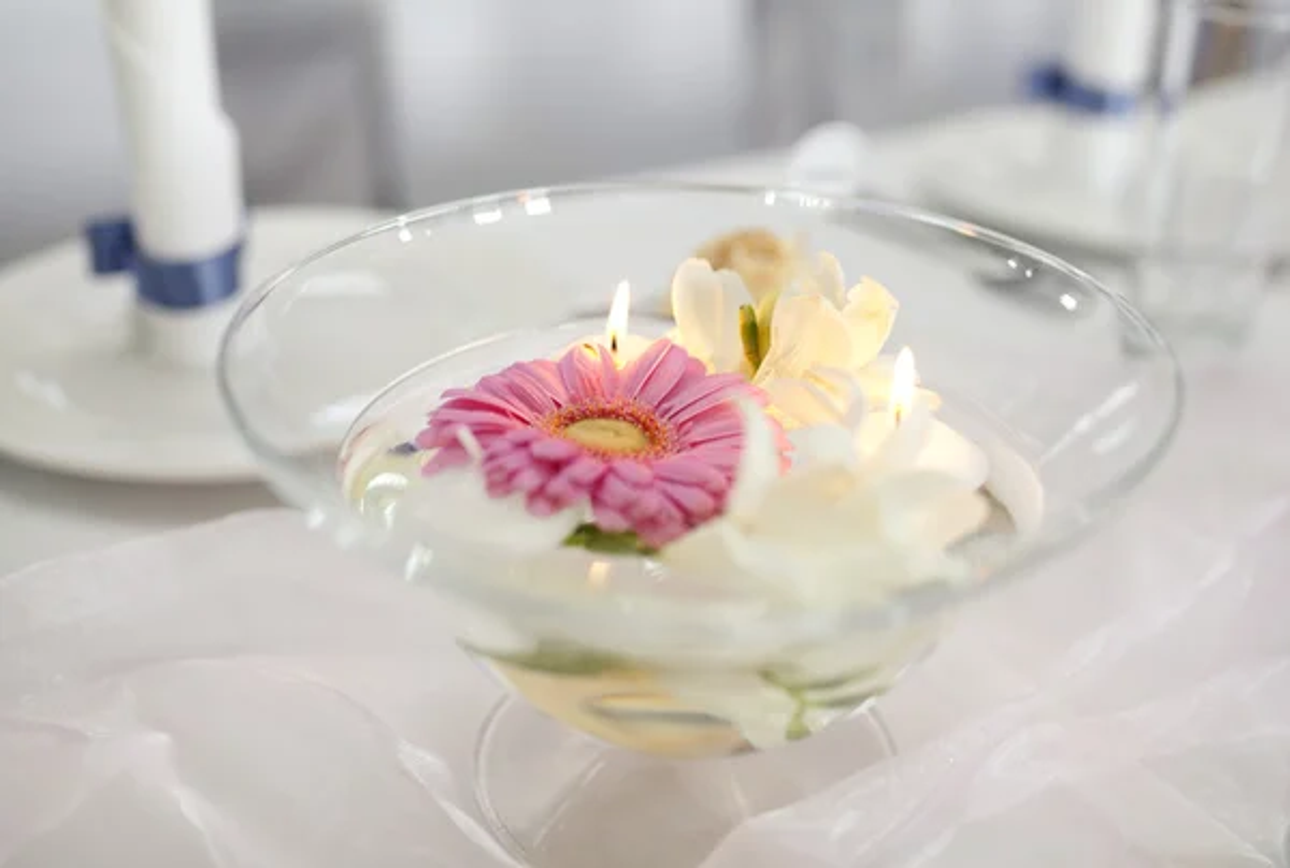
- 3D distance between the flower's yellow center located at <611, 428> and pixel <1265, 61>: 40.9 centimetres.
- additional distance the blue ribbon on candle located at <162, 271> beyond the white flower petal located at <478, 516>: 22.3 centimetres.
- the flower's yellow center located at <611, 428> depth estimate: 57.8 centimetres.
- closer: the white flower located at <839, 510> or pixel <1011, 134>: The white flower located at <839, 510>.
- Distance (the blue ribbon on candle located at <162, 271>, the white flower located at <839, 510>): 34.1 centimetres.
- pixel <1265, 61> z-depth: 84.9 centimetres.
